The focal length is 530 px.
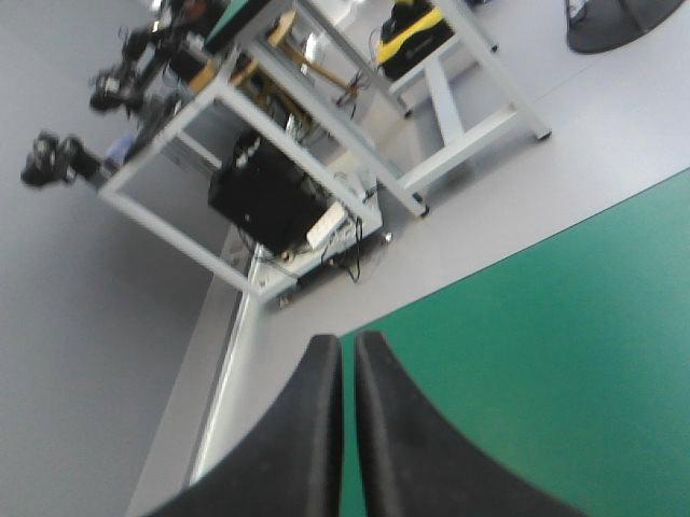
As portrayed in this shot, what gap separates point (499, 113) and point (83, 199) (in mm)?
2077

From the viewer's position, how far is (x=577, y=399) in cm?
42.6

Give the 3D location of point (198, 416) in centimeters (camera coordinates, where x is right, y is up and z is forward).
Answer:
(-67.7, -88.2, 256.0)

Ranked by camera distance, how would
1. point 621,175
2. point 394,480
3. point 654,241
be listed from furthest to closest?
point 621,175
point 654,241
point 394,480

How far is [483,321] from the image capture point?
544 mm

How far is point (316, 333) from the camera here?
2343 mm

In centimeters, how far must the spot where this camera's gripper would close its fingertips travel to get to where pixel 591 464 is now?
34.8

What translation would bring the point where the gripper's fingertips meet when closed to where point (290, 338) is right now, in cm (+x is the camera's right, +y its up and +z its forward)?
(-23.5, -46.5, 235.4)

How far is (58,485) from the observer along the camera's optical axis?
88.72 inches

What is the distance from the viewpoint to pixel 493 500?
59 millimetres

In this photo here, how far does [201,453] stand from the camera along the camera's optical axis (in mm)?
2382

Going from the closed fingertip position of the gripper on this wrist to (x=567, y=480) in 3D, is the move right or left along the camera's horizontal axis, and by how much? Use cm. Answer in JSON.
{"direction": "right", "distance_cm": 16.3}

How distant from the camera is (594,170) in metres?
1.776

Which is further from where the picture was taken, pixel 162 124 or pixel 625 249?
pixel 162 124

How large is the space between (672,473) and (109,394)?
2630 millimetres

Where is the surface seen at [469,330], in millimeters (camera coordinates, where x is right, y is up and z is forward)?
(132, -101, 549)

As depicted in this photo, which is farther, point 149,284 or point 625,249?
point 149,284

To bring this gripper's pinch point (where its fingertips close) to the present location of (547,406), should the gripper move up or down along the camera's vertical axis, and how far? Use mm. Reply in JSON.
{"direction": "down", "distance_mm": 111}

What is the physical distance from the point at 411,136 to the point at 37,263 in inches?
77.34

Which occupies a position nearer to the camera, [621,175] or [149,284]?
[621,175]

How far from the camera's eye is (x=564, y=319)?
48.1cm

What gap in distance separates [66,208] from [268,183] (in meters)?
1.079

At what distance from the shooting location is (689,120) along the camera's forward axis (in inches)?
64.17

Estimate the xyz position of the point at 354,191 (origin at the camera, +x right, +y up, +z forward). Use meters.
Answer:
(0.065, 0.198, 2.572)

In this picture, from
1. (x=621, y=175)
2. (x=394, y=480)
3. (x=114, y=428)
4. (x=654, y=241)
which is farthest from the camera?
(x=114, y=428)

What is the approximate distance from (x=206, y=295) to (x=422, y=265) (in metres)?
1.621

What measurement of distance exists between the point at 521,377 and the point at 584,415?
0.220 feet
